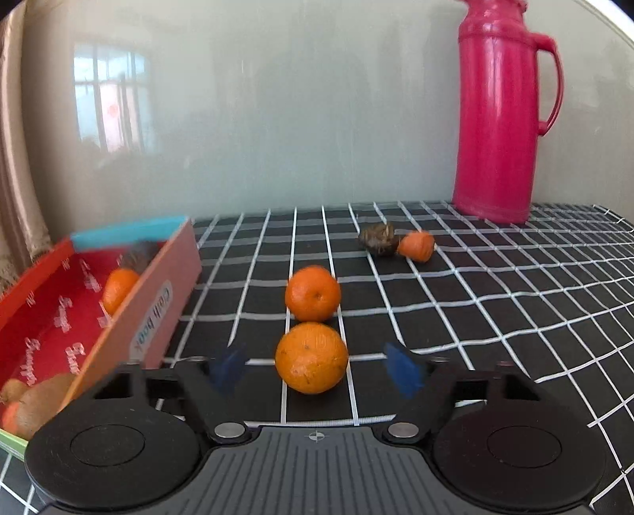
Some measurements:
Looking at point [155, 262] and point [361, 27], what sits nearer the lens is point [155, 262].
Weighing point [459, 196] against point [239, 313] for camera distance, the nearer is point [239, 313].
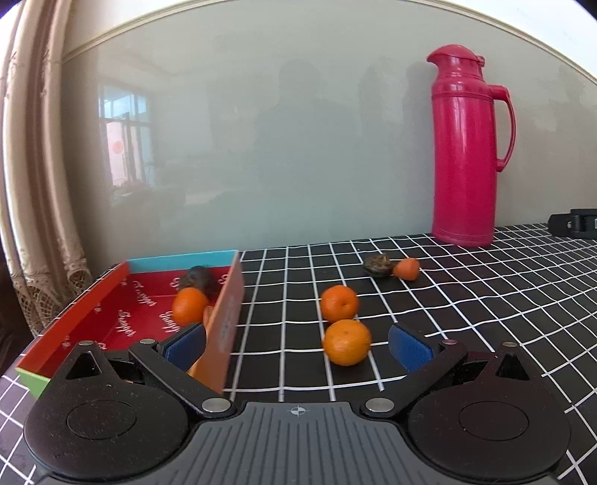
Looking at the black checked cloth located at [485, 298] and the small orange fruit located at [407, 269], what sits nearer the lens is the black checked cloth.
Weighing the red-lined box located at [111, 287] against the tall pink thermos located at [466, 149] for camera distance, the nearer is the red-lined box.
